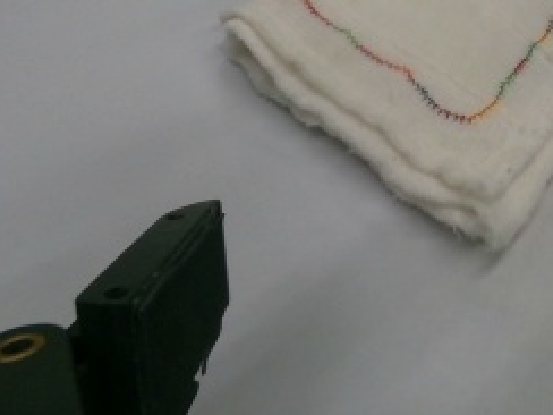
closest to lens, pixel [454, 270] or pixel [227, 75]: pixel [454, 270]
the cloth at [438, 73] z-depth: 7.2 inches
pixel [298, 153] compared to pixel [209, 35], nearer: pixel [298, 153]
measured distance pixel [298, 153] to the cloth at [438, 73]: 2.5 inches
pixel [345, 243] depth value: 6.3 inches
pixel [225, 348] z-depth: 5.5 inches
